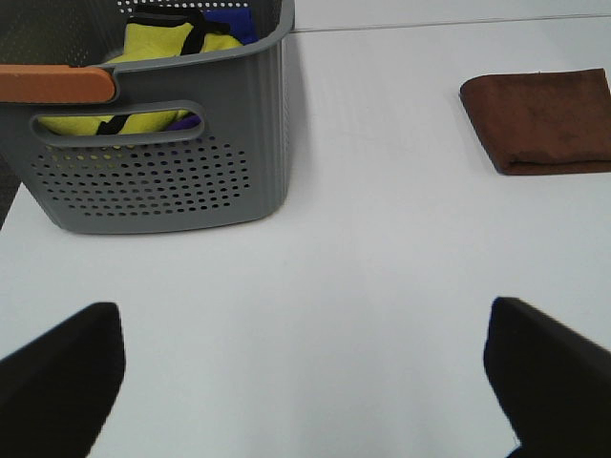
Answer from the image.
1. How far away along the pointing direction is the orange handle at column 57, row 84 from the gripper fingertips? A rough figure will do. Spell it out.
Twenty centimetres.
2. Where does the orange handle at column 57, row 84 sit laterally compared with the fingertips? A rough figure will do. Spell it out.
Left by fifteen centimetres.
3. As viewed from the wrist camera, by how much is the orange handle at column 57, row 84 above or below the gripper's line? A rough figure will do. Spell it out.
Up by four centimetres.
